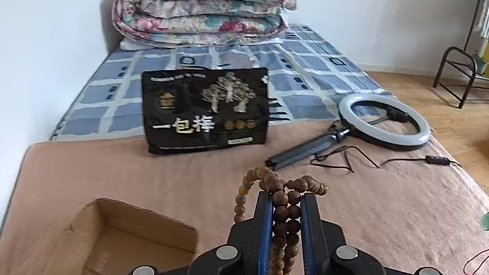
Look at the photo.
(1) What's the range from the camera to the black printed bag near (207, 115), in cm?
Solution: ~47.8 cm.
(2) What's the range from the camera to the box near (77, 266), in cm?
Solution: ~24.3 cm.
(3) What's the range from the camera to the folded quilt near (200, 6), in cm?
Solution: ~93.7 cm.
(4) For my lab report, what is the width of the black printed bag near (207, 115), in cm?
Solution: ~15.2 cm.
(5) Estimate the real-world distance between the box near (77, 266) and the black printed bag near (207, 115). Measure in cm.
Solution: ~34.0 cm.
